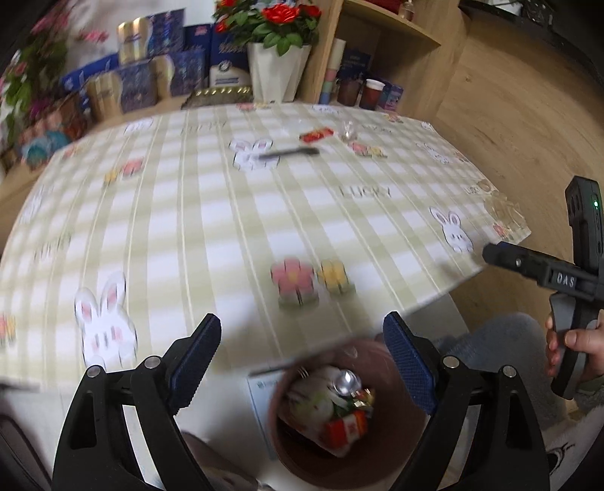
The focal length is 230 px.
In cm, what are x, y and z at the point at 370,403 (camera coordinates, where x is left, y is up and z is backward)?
(-14.2, -30.8, -38.2)

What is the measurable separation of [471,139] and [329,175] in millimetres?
700

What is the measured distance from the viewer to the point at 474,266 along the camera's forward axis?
28.2 centimetres

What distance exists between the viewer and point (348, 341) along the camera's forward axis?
0.19m

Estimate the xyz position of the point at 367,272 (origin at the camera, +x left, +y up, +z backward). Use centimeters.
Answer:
(-7.2, -2.3, -24.1)

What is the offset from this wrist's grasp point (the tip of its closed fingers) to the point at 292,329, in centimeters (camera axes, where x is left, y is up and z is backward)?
(0.6, -3.3, -6.2)

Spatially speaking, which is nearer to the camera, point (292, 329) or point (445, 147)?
point (292, 329)

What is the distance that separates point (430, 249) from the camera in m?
0.28

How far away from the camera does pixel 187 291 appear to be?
19.4 cm

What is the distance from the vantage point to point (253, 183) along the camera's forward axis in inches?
11.61

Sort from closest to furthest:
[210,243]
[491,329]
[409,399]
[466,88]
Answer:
[210,243]
[491,329]
[409,399]
[466,88]

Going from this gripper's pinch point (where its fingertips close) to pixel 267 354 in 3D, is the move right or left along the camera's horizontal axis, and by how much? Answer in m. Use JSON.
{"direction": "left", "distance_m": 0.027}

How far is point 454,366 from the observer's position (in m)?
0.06

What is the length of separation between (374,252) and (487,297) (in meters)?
0.78

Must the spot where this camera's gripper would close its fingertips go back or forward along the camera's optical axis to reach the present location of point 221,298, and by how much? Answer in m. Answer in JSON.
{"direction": "forward", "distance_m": 0.067}

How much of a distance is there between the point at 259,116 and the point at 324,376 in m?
0.56

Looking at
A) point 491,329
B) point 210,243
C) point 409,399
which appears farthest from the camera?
point 409,399

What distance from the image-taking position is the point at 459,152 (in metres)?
0.61

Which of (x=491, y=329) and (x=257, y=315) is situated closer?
(x=257, y=315)

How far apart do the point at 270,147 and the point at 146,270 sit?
27.4 centimetres

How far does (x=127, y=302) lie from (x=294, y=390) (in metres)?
0.35

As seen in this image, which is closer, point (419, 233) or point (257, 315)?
point (257, 315)

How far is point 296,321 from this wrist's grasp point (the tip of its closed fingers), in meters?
0.07

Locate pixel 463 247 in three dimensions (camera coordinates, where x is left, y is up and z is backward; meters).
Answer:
(-0.257, 0.005, -0.301)

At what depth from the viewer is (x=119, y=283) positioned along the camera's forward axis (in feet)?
0.59

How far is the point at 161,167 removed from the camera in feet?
0.95

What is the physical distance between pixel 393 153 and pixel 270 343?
0.44m
